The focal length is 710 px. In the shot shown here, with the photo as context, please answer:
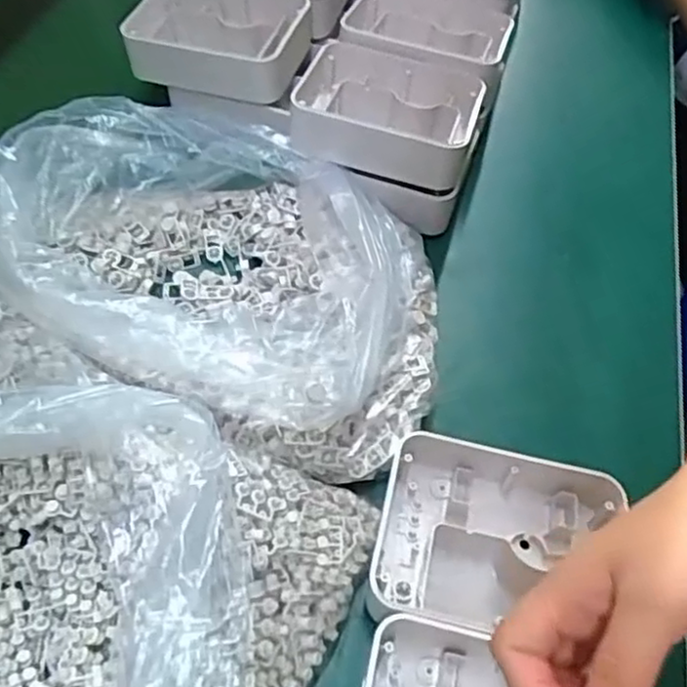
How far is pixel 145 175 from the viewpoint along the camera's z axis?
48.9 centimetres

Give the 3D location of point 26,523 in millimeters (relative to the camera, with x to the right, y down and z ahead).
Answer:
(-162, 92, 369)

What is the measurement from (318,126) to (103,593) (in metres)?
0.315

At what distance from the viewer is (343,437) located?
40.7cm

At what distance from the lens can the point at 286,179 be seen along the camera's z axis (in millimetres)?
516

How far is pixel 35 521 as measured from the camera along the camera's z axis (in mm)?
369

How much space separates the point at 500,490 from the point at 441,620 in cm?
9.9

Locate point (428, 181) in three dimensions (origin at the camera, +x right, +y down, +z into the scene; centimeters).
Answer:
(6.0, -11.3, 49.3)

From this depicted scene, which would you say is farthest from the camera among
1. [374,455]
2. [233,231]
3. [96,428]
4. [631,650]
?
[233,231]

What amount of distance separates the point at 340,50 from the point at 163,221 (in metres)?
0.185

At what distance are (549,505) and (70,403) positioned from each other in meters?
0.269

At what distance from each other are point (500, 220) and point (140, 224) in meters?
0.284

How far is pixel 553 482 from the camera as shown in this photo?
0.402m

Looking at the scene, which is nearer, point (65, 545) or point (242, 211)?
point (65, 545)

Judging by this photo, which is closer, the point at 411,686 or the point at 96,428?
the point at 96,428

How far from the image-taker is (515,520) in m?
0.416

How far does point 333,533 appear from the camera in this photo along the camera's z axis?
37.5cm

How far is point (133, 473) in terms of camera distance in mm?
346

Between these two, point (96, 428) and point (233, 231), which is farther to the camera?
point (233, 231)

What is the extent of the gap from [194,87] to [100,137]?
0.373 ft

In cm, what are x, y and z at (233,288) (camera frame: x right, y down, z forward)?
(-7.4, -3.7, 47.7)

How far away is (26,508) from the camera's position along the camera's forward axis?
0.367 meters

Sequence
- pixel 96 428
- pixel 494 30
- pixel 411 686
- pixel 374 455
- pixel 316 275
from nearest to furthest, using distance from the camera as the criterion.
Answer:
pixel 96 428 < pixel 411 686 < pixel 374 455 < pixel 316 275 < pixel 494 30
